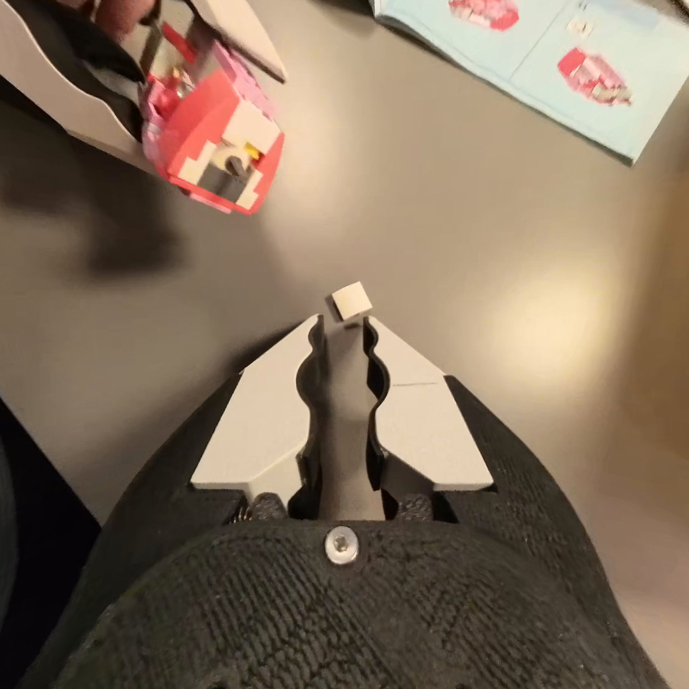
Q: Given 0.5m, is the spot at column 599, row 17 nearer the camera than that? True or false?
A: True.
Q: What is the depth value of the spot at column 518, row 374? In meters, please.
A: 0.156m.
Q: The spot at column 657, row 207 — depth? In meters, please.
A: 0.176m.
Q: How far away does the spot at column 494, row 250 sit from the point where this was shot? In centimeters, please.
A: 16.9cm.
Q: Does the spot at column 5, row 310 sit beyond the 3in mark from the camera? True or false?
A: True.
